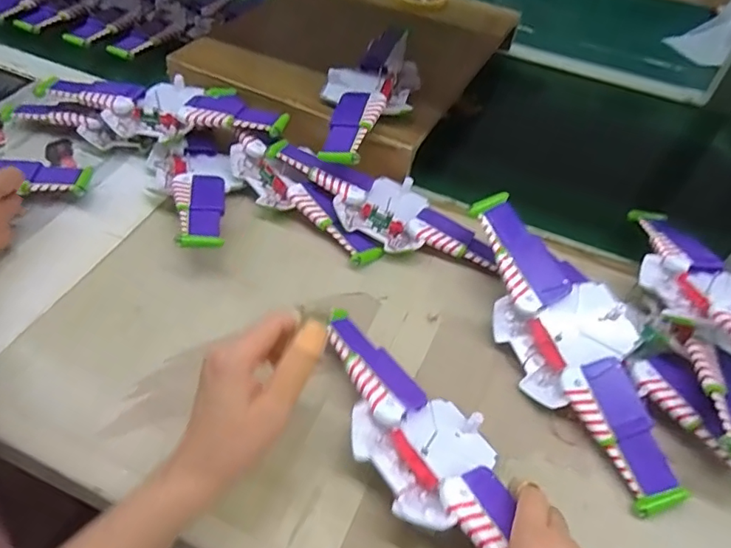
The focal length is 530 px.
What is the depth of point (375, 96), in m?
0.62
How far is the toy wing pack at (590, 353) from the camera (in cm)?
46.7
